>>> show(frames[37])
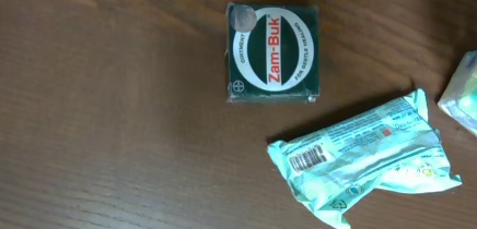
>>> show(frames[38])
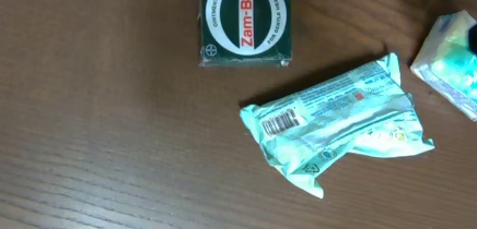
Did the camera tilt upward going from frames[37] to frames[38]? no
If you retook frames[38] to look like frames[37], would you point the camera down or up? up
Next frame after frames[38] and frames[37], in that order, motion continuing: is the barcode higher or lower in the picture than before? lower
